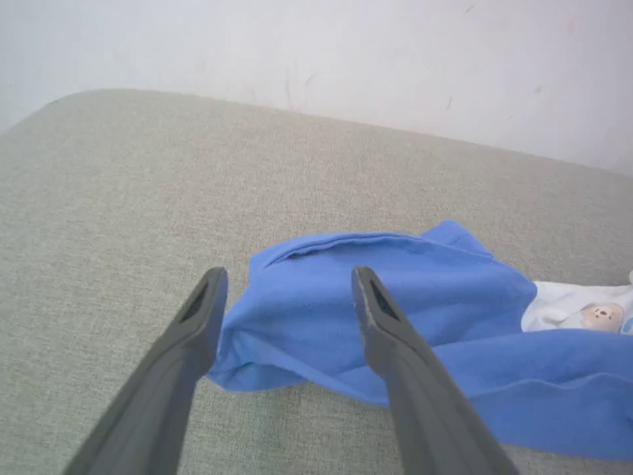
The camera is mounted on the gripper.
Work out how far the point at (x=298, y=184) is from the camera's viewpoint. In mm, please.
278 millimeters
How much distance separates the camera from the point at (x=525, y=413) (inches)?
6.2 inches
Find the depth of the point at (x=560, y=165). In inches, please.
15.7 inches
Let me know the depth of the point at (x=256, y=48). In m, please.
0.493 meters
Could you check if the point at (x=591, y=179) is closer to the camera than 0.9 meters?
Yes
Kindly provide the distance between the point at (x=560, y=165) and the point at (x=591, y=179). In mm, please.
36 millimeters
